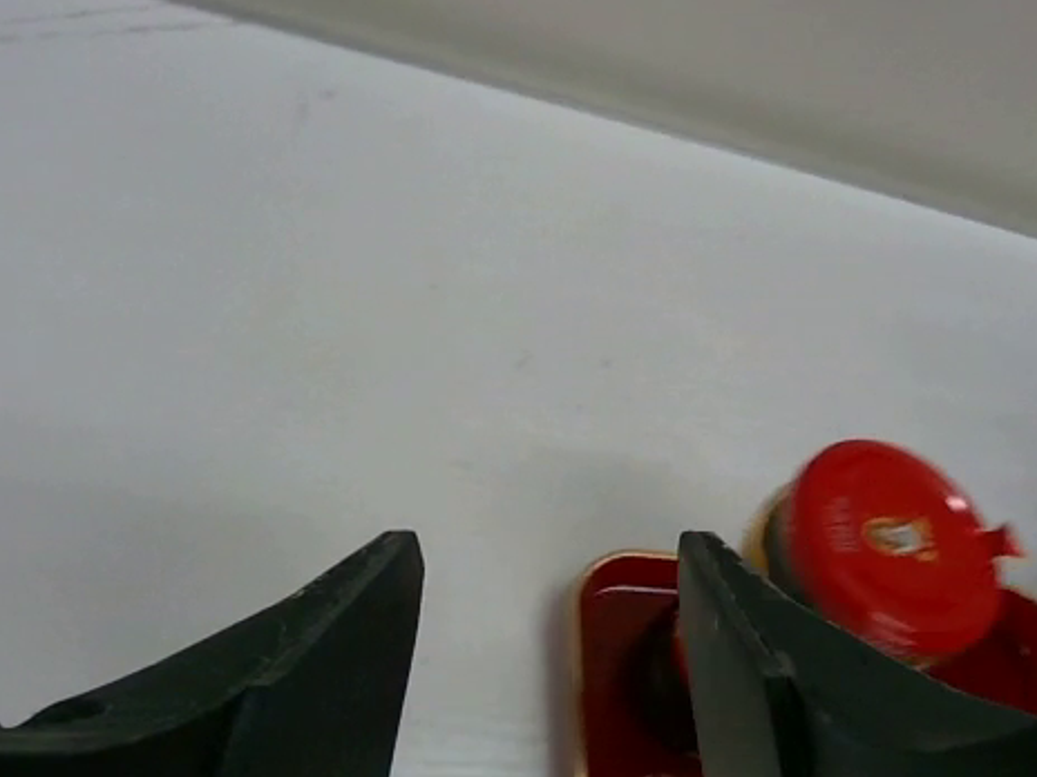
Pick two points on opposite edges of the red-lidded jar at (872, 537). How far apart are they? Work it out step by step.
Real span ≈ 6.6 cm
Edge pixels: (790, 486), (997, 615)
Span in the image = √((997 - 790)² + (615 - 486)²) = 244 px
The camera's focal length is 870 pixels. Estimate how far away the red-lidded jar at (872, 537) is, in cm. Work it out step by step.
Distance = focal length · real span / span in the image = 870 · 6.6 / 244 = 23.5 cm
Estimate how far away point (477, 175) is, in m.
0.478
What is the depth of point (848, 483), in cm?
24.5
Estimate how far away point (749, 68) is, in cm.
55.1
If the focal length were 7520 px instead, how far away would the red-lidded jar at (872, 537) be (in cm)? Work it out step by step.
Distance = focal length · real span / span in the image = 7520 · 6.6 / 244 = 203.4 cm
